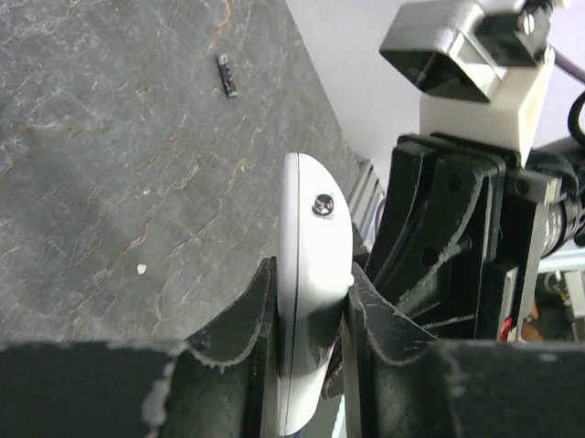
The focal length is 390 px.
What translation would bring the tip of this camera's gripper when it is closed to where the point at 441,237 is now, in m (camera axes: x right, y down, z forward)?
(0.054, -0.012, 0.013)

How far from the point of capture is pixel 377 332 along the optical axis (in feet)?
0.264

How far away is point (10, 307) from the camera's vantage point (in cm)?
20.0

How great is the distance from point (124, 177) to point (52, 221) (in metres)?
0.059

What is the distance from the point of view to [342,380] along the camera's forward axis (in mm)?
178

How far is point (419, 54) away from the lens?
150 millimetres

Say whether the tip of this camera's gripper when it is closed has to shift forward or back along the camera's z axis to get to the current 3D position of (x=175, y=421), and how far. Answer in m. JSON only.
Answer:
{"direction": "back", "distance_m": 0.114}

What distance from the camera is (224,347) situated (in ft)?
0.243

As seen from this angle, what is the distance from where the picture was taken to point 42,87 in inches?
9.48

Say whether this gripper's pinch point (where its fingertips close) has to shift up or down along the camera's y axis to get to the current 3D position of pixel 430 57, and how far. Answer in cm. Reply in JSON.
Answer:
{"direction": "up", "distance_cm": 8.2}

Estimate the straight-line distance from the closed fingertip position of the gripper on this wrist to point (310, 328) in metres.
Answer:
0.044

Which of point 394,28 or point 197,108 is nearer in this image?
point 394,28

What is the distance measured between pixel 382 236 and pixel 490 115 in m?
0.072

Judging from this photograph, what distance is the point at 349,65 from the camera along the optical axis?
2.115 ft

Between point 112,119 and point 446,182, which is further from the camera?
point 112,119

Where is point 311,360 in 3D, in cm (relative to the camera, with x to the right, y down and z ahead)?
(0.5, 4.0, 11.1)

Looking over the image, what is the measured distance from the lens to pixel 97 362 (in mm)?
34

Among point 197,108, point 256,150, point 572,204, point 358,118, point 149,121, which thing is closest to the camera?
point 572,204

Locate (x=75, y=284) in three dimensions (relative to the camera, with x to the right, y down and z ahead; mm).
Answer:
(-121, 37, 229)

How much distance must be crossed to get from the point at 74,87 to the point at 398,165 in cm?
21.0

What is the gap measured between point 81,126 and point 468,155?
0.752 feet

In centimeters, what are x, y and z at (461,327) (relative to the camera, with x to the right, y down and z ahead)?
(8.1, 5.2, 18.2)

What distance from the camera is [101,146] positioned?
264 millimetres

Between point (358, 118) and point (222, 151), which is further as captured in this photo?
point (358, 118)

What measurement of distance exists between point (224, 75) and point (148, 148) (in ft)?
0.453

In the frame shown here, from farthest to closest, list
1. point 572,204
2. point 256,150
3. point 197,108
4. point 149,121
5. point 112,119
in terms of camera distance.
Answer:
point 256,150
point 197,108
point 149,121
point 112,119
point 572,204

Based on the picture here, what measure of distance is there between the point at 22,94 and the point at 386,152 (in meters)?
0.590
